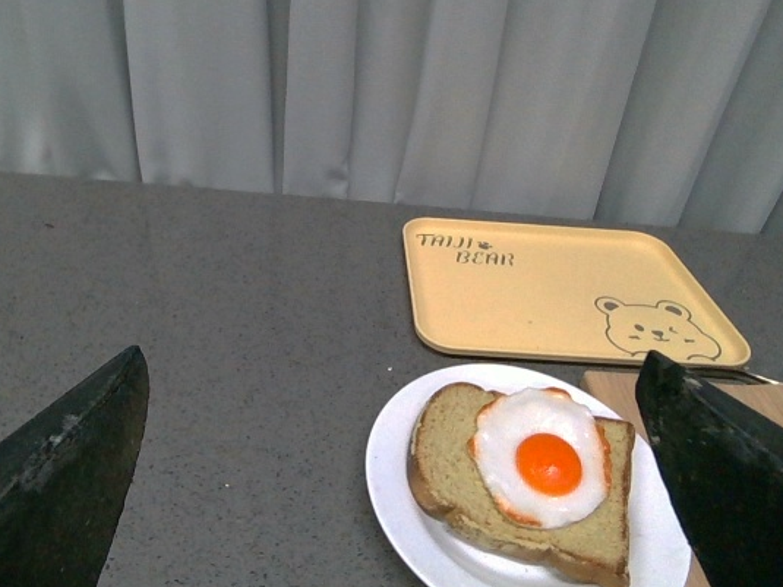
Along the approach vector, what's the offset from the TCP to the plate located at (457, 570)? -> 0.120 meters
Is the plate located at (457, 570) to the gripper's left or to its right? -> right
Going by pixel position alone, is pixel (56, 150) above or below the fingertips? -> above
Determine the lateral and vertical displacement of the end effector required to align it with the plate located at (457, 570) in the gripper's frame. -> right 0.060 meters, down 0.253 meters
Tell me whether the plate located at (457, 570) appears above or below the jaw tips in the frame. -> below
